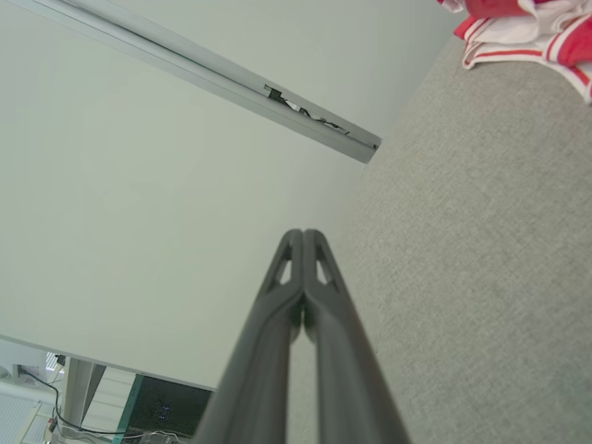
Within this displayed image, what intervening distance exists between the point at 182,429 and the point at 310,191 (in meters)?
1.94

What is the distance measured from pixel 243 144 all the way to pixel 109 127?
0.27 metres

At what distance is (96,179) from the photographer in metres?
0.77

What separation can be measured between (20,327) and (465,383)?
1.30 meters

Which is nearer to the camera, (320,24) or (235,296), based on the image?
(320,24)

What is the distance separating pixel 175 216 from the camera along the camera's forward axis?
2.706ft

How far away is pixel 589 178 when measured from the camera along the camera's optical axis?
0.16 meters

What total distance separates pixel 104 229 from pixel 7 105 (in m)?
0.32

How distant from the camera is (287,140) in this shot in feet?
2.35

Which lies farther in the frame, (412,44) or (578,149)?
(412,44)

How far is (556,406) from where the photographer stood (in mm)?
139

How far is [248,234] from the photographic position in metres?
0.86

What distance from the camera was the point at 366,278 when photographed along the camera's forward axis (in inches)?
12.09

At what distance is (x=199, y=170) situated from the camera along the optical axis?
2.472 ft

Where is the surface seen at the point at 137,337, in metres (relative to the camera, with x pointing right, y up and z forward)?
(-0.498, -0.362, 1.090)

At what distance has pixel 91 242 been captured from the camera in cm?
86.8

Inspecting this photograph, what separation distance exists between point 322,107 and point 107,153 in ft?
1.50

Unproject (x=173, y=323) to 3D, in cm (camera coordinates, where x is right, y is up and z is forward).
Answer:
(-37.0, -30.6, 105.3)

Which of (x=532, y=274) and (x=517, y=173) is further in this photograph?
(x=517, y=173)

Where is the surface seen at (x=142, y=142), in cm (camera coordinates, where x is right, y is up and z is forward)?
(-31.7, 16.3, 71.7)

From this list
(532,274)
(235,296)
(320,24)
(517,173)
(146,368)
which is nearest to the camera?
(532,274)

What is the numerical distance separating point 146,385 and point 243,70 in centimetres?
225.9

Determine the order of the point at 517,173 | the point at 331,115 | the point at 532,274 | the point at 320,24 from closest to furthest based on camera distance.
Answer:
1. the point at 532,274
2. the point at 517,173
3. the point at 320,24
4. the point at 331,115
